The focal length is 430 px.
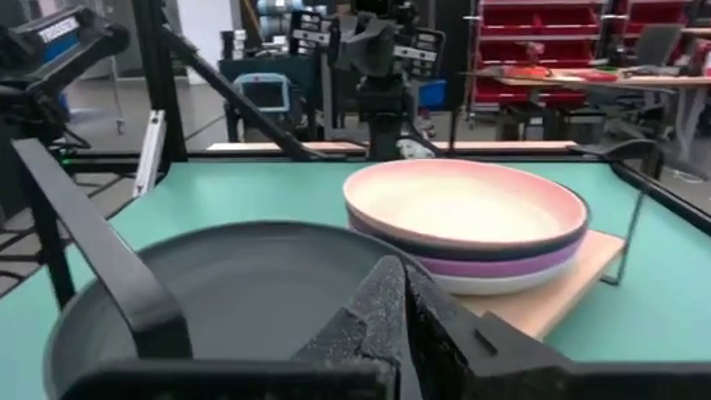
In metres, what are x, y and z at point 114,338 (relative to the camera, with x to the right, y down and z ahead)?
(-0.126, 0.072, 0.222)

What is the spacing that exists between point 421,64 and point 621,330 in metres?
0.34

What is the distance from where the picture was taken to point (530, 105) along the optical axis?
286.4cm

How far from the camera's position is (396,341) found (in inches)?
2.58

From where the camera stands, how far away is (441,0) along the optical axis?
13.220 ft

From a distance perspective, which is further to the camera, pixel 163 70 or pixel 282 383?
pixel 163 70

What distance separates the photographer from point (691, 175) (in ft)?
9.61

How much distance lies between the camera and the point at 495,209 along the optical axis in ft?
1.29

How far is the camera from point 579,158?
0.71 meters

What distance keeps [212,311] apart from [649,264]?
16.41 inches

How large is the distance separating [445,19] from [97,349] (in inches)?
171.88

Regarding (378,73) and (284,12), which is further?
(284,12)

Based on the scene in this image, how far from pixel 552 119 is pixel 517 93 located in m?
0.58

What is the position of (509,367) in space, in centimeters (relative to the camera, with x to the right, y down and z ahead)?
(2.0, 2.1, 5.4)

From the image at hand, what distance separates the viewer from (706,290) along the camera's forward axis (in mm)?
386

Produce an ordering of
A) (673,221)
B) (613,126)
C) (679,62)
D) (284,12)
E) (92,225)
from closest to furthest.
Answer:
(92,225), (673,221), (284,12), (679,62), (613,126)

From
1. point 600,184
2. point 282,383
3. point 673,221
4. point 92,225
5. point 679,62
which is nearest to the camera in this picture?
point 282,383

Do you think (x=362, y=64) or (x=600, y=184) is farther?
(x=600, y=184)

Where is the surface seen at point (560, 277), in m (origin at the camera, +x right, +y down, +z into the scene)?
(0.159, 0.060, 0.331)

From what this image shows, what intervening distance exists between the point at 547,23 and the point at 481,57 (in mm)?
663

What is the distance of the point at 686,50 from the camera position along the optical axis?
3.16 meters

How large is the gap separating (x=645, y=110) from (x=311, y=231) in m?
4.25

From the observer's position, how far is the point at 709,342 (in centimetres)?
32.3
